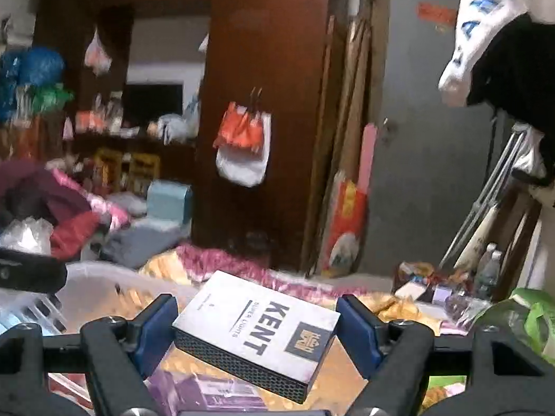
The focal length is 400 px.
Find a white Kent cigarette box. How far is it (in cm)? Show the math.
Location: (263, 323)
Edges: (235, 377), (271, 289)
Size in the image = √((271 − 235)² + (377 − 289)²) = 95 px
Physical size ≈ 3.2 cm
Depth = focal length × physical size ÷ size in the image = 400 × 3.2 ÷ 95 = 13.5 cm
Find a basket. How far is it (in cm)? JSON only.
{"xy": [93, 278], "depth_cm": 33.3}
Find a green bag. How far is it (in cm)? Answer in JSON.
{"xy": [530, 321], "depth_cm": 49.3}
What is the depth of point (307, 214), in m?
2.316
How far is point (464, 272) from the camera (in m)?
1.459
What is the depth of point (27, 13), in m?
2.979
